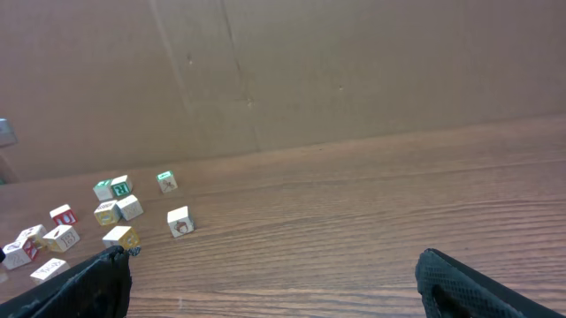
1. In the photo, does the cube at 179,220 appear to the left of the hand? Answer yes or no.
yes
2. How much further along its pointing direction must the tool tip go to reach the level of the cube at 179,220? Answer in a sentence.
The axial distance from the jaws to the cube at 179,220 is 26.9 cm.
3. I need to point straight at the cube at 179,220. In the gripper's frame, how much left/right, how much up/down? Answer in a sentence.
To center the cube at 179,220 on the tool axis, the gripper moves 14.8 cm left and 18.5 cm down.
